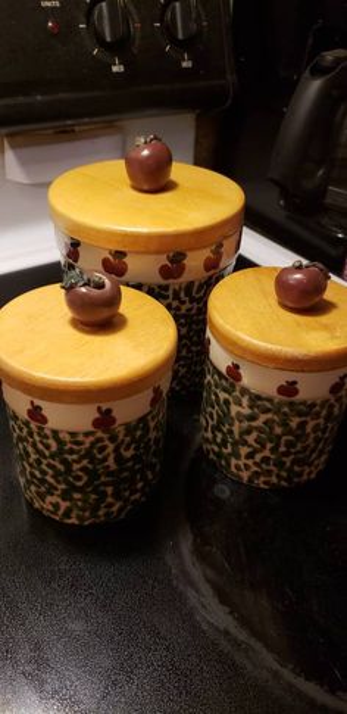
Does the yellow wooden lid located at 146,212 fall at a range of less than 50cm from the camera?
no
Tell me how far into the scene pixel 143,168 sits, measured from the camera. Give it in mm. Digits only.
812
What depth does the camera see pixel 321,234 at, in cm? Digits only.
93.0
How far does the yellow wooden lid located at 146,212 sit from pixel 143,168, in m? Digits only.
0.044
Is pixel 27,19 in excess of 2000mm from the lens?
no
